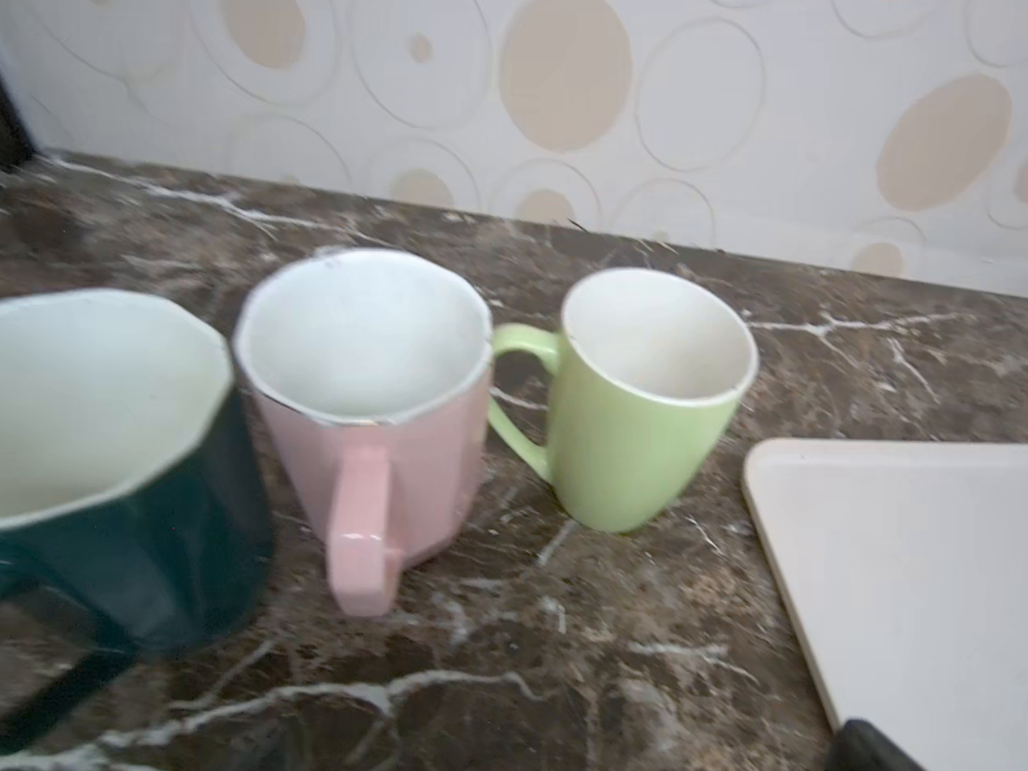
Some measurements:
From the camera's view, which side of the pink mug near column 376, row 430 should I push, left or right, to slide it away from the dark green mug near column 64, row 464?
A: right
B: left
B

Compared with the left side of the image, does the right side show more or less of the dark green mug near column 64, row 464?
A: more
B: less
B

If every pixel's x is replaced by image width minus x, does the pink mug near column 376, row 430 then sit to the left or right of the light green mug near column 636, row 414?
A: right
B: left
A

